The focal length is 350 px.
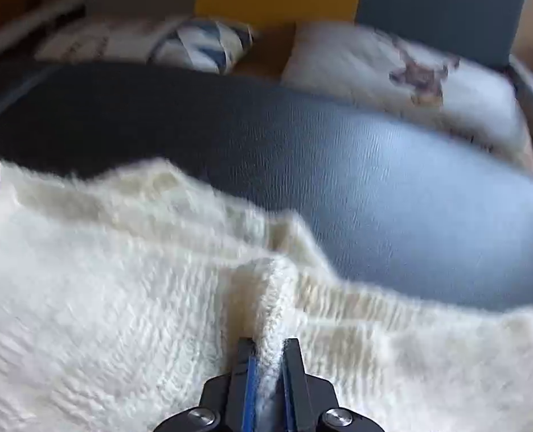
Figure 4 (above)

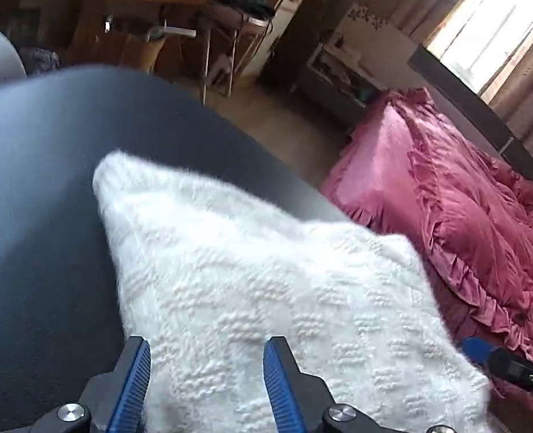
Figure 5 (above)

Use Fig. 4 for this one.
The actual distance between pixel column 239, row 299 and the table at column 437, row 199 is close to 18.8 cm.
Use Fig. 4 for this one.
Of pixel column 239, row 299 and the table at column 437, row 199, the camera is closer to pixel column 239, row 299.
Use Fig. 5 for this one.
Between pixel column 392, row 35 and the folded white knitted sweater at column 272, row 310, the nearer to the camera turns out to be the folded white knitted sweater at column 272, row 310.
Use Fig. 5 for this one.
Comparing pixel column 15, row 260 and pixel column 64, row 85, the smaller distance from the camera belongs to pixel column 15, row 260.
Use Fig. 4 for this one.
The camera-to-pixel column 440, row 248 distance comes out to 21.8 cm.
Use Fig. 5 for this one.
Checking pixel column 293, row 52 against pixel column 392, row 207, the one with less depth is pixel column 392, row 207.
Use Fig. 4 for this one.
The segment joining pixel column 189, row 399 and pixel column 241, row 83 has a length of 32.4 cm.
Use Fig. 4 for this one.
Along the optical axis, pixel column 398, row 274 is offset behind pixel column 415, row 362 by 5.7 cm.
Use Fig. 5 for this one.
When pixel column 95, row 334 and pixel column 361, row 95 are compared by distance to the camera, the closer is pixel column 95, row 334.
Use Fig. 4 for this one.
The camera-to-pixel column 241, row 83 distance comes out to 35.9 cm.
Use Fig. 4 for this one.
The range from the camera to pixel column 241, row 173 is 25.2 cm.
